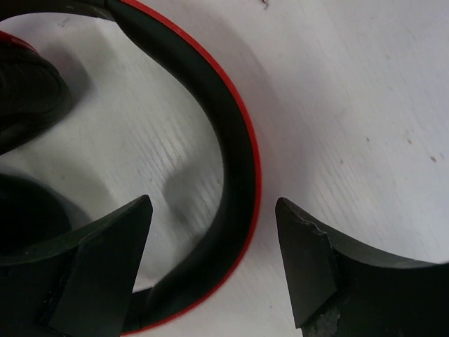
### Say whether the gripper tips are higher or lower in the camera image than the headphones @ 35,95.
lower

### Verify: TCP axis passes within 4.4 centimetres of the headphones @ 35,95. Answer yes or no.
no

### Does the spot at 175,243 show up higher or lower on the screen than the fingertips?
lower

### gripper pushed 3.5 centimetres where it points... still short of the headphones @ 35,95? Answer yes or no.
no

